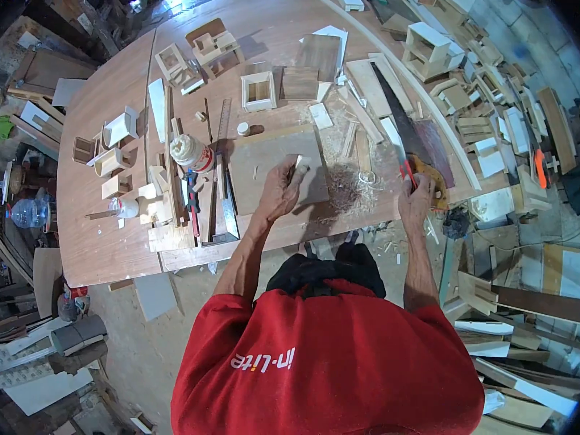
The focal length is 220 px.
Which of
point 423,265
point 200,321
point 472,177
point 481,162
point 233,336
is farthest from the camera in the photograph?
point 472,177

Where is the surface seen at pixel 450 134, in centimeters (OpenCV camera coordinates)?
(50.0, -26.2, 52.7)

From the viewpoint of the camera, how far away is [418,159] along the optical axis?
50.9 centimetres

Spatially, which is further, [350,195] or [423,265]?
[350,195]

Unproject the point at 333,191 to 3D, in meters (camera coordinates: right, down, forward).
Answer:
(0.113, -0.066, 0.566)

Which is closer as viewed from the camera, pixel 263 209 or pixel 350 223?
pixel 263 209

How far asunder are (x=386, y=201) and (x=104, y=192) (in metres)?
0.922

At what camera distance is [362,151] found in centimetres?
55.9

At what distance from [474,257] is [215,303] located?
5.841ft

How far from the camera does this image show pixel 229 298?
14.56 inches

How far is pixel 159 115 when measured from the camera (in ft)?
2.047

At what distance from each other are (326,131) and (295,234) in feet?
0.953

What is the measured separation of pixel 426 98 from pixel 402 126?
17.6cm

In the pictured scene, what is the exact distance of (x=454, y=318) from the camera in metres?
1.185

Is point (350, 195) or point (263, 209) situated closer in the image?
point (263, 209)

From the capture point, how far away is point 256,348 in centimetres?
23.6

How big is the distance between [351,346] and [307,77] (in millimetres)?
656

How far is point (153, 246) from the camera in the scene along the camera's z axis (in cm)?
60.4

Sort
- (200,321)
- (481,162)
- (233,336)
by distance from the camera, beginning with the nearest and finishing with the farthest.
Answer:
(233,336) → (200,321) → (481,162)

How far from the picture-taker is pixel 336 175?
22.25 inches

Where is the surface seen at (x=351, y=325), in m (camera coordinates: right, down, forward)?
(0.081, 0.139, 0.259)

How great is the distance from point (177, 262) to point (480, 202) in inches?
38.29

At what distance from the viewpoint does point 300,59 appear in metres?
0.576
